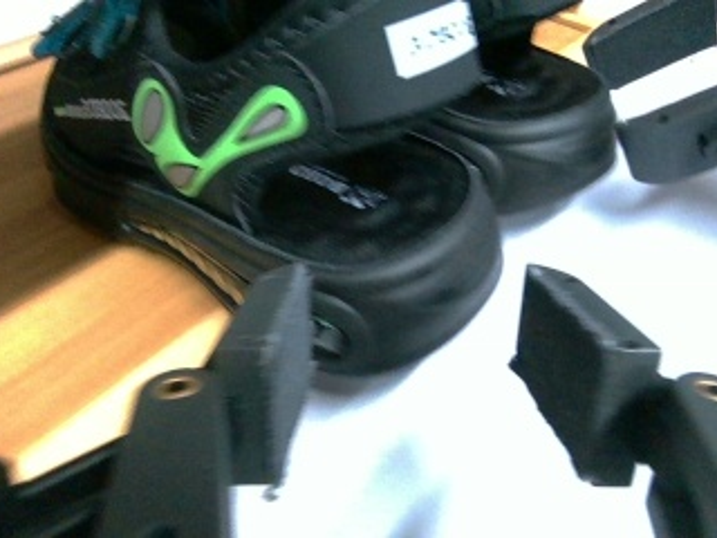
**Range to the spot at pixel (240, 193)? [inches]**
about 4.9in

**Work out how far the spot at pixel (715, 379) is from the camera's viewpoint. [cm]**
about 6.6cm

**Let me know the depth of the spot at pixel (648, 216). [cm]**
about 18.5cm

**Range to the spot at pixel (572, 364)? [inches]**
about 3.0in

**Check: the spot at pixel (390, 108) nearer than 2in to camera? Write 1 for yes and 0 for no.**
0

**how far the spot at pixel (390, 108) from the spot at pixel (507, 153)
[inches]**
about 2.3in

